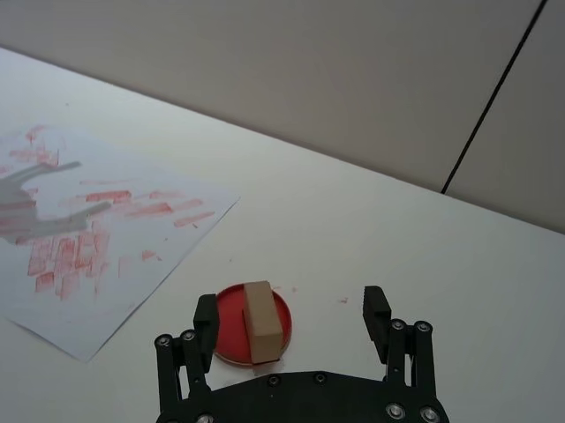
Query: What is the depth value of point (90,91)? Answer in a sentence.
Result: From the viewpoint of this photo, point (90,91) is 0.532 m away.
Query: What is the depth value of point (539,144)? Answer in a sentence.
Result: From the viewpoint of this photo, point (539,144) is 0.395 m away.
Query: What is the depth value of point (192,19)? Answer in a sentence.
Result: From the viewpoint of this photo, point (192,19) is 0.459 m away.
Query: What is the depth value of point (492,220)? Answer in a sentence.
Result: From the viewpoint of this photo, point (492,220) is 0.433 m away.
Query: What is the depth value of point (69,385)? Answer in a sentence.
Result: From the viewpoint of this photo, point (69,385) is 0.221 m away.
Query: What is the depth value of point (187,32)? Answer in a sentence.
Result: From the viewpoint of this photo, point (187,32) is 0.471 m away.
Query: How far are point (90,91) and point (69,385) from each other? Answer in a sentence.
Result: The distance separating point (90,91) and point (69,385) is roughly 0.461 m.
